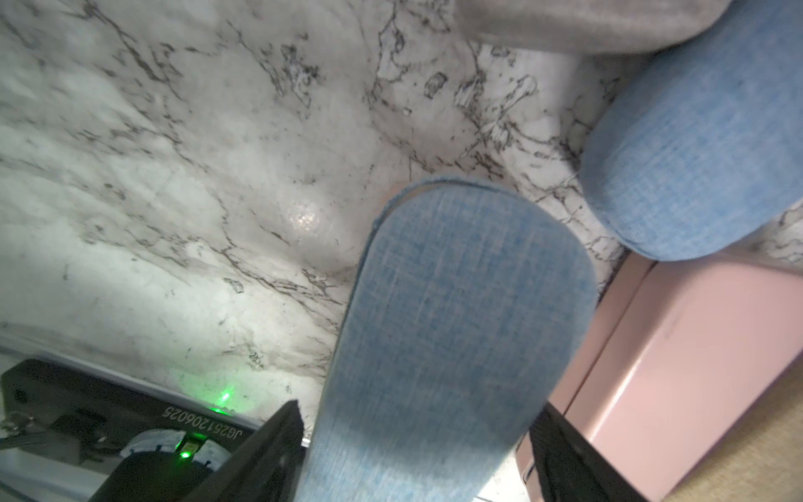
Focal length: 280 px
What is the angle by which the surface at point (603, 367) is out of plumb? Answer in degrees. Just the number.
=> 0
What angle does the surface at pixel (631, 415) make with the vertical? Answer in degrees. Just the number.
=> 88
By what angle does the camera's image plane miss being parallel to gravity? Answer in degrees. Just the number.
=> 66
